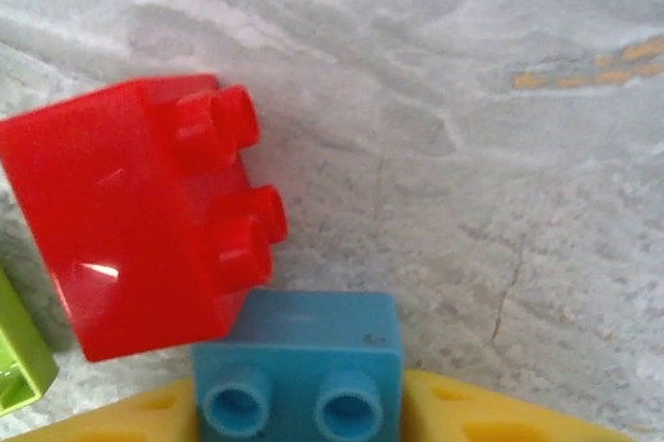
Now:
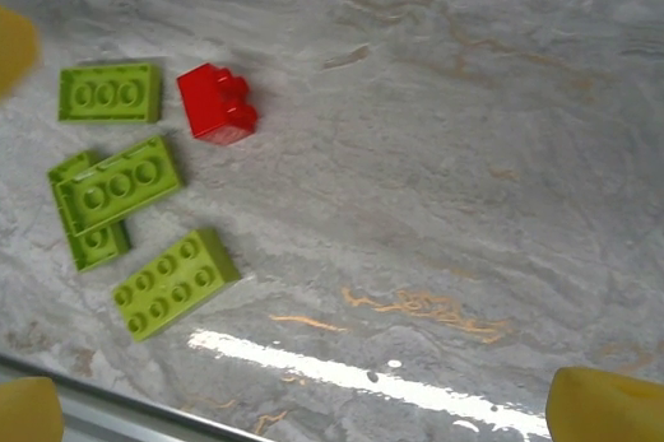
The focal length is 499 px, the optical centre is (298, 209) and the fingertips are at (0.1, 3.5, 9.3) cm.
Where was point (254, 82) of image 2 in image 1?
[267, 91]
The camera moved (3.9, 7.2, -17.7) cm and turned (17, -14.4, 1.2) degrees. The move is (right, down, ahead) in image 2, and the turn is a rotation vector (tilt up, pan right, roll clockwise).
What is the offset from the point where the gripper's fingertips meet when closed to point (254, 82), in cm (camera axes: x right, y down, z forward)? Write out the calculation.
Same point in image 1: (267, 91)
Lens distortion: small
Corrected for the turn = (267, 91) rotated by (-17, 14.4, -1.2) degrees = (393, 241)
Disparity in y = 241 - 82 = 159 px
Pixels from centre = 241 - 209 = 32 px
Depth = (focal length * move down - pixels from centre * move ahead) / disparity = (499 * 7.2 - 32 * (-17.7)) / 159 = (3592.8 - (-566.4)) / 159 = 4159.2 / 159 = 26.2 cm
Right of the camera = (x - centre x) * depth / focal length = (254 - 298) * 26.2 / 499 = -2.3 cm
Down from the camera = (y - centre y) * depth / focal length = (82 - 209) * 26.2 / 499 = -6.7 cm
Offset = (right, down, depth) - fingertips = (-2.3, -6.7, 26.2) - (0.1, 3.5, 9.3) = (-2.4, -10.2, 16.9) cm
Is that point where the fingertips would close? no
